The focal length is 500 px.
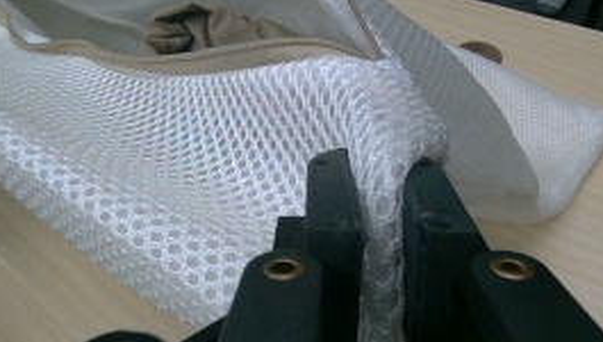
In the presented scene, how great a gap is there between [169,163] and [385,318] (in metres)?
0.10

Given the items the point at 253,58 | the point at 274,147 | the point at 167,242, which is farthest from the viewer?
the point at 253,58

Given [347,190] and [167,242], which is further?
[167,242]

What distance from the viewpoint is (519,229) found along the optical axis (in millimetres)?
360

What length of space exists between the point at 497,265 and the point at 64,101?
0.18 meters

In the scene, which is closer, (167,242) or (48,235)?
(167,242)

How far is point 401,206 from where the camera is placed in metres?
0.09

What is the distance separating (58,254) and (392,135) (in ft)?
1.35

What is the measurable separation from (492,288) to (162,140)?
0.14 m

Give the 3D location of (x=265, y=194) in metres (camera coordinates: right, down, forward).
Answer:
(-0.010, 0.007, 0.145)

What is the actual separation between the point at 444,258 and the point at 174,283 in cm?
7.3

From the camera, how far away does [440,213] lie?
0.08 metres

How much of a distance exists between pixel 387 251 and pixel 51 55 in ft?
0.66

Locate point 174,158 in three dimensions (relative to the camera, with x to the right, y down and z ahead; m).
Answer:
(-0.042, -0.004, 0.168)

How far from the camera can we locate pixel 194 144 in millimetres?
171

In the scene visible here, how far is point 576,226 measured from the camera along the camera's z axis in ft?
1.15

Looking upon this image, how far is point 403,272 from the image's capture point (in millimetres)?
87

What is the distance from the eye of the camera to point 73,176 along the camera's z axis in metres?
0.15

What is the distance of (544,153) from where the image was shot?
1.273 ft

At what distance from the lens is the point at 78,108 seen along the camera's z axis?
7.58 inches

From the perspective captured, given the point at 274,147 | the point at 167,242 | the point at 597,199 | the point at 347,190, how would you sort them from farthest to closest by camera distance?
1. the point at 597,199
2. the point at 274,147
3. the point at 167,242
4. the point at 347,190

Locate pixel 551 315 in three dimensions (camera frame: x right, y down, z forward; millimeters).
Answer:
(30, 17, 58)
